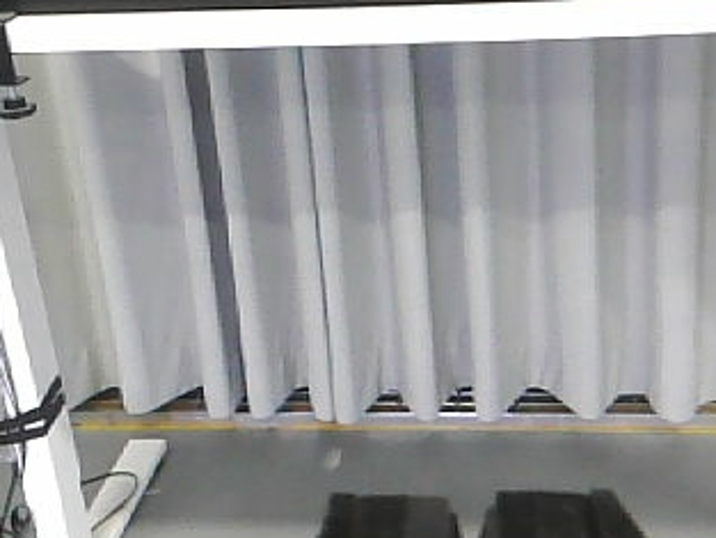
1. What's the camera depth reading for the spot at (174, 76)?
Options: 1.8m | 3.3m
1.8m
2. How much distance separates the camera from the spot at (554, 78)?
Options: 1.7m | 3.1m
1.7m
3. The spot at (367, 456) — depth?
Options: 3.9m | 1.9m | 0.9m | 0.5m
1.9m
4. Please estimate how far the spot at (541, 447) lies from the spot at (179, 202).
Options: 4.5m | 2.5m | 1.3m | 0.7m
0.7m
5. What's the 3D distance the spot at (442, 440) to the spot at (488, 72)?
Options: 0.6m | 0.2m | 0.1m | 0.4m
0.6m
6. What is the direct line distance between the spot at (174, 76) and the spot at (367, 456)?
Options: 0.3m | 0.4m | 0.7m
0.7m
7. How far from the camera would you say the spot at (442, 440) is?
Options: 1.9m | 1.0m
1.9m
